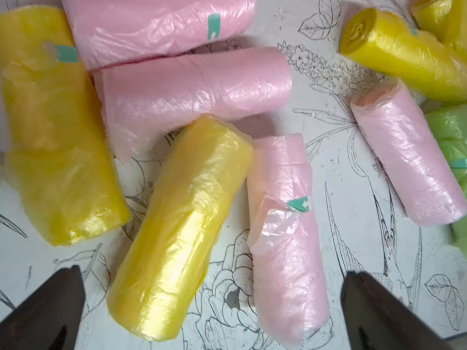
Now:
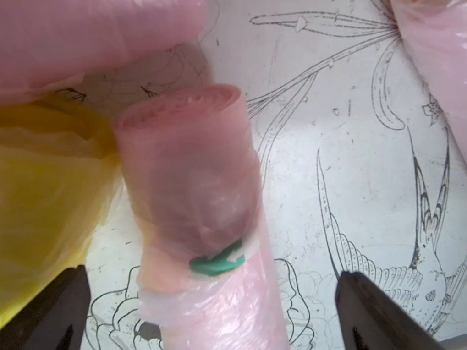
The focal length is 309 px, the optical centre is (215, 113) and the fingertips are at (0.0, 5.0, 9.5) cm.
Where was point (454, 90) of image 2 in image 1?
[384, 146]
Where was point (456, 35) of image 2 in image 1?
[381, 119]
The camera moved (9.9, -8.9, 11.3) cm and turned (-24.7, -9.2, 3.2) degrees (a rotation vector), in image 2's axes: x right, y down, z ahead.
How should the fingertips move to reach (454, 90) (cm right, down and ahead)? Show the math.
In image 1: (384, 146)
Lens distortion: small
Corrected for the turn = (384, 146) rotated by (24.7, 9.2, -3.2) degrees = (467, -9)
Parallax in y = -9 - 90 = -99 px
Pixels from centre = -9 - 113 = -122 px
Depth = (focal length × move down - pixels from centre × move ahead) / parallax = (309 × (-8.9) - (-122) × 11.3) / (-99) = (-2750.1 - (-1378.6)) / (-99) = -1371.5 / (-99) = 13.9 cm
Right of the camera = (x - centre x) × depth / focal length = (454 - 215) × 13.9 / 309 = 10.8 cm
Down from the camera = (y - centre y) × depth / focal length = (90 - 113) × 13.9 / 309 = -1.0 cm
Offset = (right, down, depth) - fingertips = (10.8, -1.0, 13.9) - (0.0, 5.0, 9.5) = (10.8, -6.0, 4.4) cm
Between the fingers? no
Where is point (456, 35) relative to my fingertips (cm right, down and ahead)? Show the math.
In image 1: (381, 119)
Lens distortion: small
Corrected for the turn = (381, 119) rotated by (24.7, 9.2, -3.2) degrees = (471, -44)
Parallax in y = -44 - 35 = -79 px
Pixels from centre = -44 - 113 = -157 px
Depth = (focal length × move down - pixels from centre × move ahead) / parallax = (309 × (-8.9) - (-157) × 11.3) / (-79) = (-2750.1 - (-1774.1)) / (-79) = -976 / (-79) = 12.4 cm
Right of the camera ≈ 9.7 cm
Down from the camera ≈ -2.9 cm
Offset = (right, down, depth) - fingertips = (9.7, -2.9, 12.4) - (0.0, 5.0, 9.5) = (9.7, -7.9, 2.9) cm
Between the fingers? no
